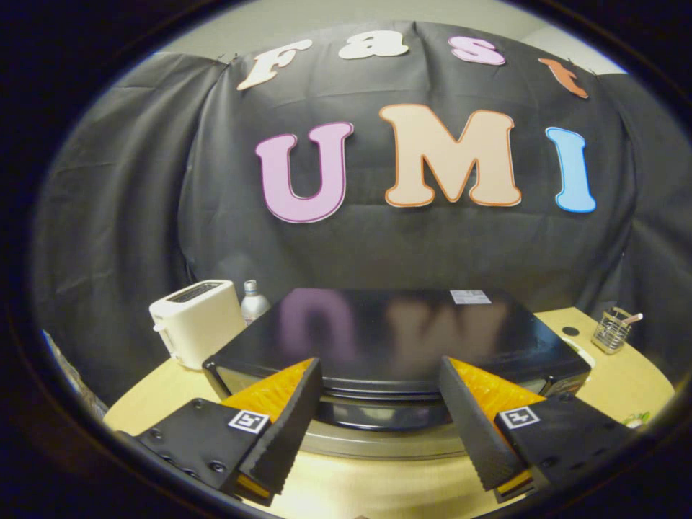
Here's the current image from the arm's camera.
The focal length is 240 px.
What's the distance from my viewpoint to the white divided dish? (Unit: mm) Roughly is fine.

I can't answer that: there isn't a white divided dish in the photo.

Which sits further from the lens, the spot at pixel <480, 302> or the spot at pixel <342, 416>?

the spot at pixel <480, 302>

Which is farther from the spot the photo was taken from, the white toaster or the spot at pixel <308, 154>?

the spot at pixel <308, 154>

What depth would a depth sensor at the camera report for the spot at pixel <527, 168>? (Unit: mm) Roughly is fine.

approx. 439 millimetres

